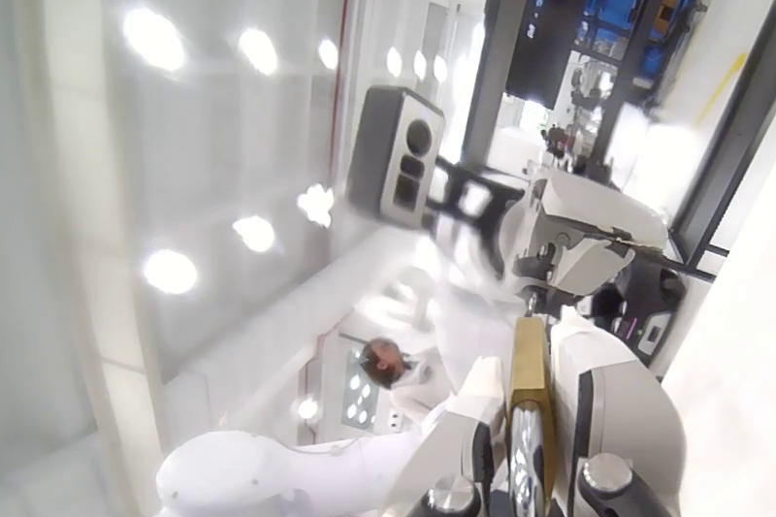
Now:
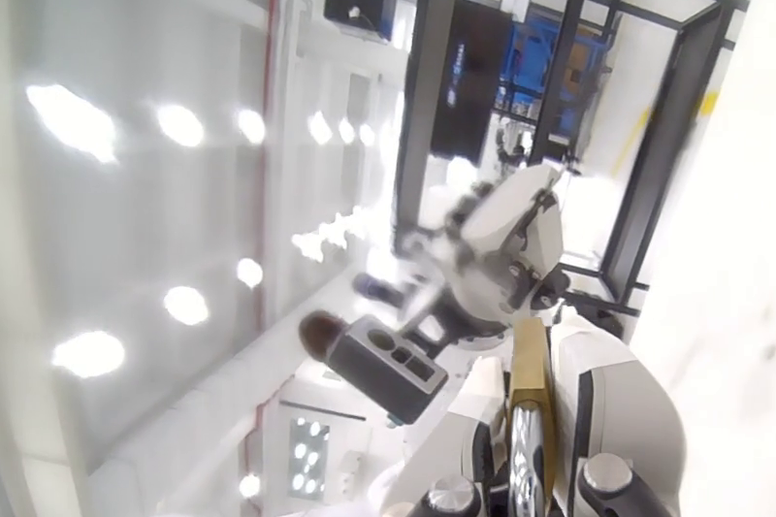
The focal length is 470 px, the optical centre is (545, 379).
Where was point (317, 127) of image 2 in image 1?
[392, 58]
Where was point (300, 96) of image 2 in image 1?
[377, 24]
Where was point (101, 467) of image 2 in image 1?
[175, 378]
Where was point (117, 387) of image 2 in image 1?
[192, 305]
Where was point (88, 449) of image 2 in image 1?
[164, 361]
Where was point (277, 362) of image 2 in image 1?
[339, 295]
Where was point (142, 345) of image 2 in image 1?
[215, 268]
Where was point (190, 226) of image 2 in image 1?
[265, 154]
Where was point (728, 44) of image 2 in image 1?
out of view
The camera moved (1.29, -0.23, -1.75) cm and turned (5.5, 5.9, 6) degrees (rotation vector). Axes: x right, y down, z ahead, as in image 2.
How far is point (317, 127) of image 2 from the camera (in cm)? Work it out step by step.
Match in image 1: (392, 58)
Lens distortion: too large to triangulate
Depth ≈ 471.4 cm
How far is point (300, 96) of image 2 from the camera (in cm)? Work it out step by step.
Match in image 1: (377, 24)
Lens distortion: too large to triangulate
Depth ≈ 435.9 cm
